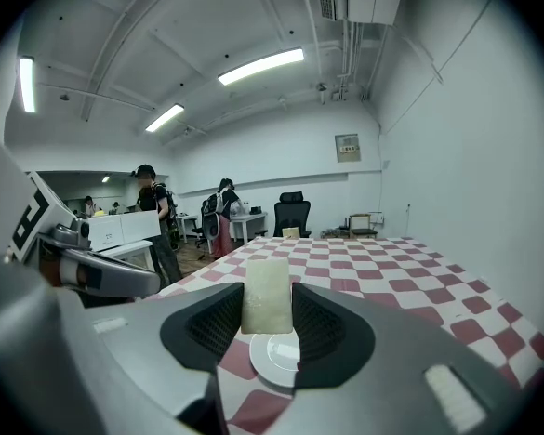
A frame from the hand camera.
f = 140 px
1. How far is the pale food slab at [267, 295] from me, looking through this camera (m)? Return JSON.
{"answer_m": 0.09}
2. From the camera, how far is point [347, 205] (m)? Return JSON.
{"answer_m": 2.07}
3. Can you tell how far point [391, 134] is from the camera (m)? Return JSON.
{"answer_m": 1.34}
